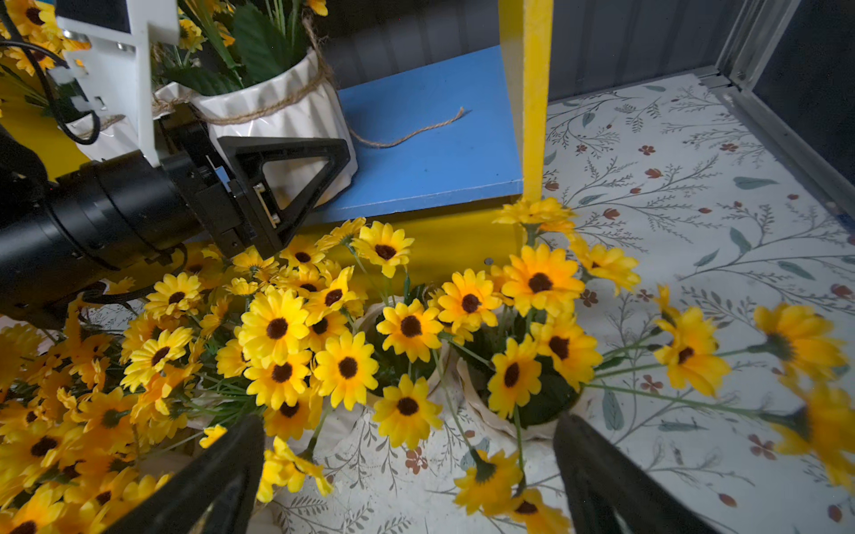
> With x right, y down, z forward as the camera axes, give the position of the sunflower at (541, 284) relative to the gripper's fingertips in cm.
(6.3, -4.0, 5.5)
